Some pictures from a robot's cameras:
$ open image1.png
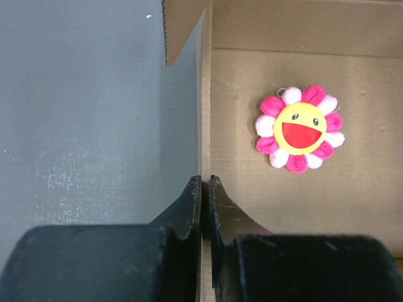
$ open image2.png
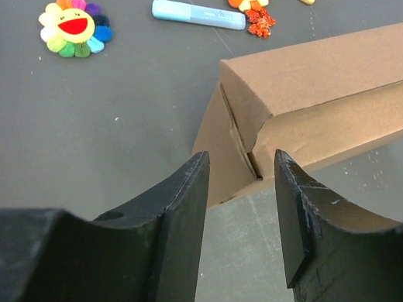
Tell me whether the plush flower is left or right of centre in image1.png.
right

